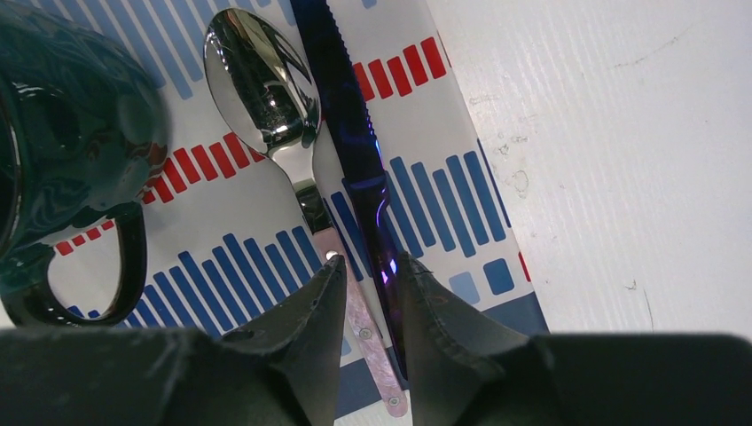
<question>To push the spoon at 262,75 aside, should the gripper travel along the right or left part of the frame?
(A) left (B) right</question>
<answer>A</answer>
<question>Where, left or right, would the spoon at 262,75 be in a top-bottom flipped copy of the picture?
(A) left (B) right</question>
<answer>A</answer>
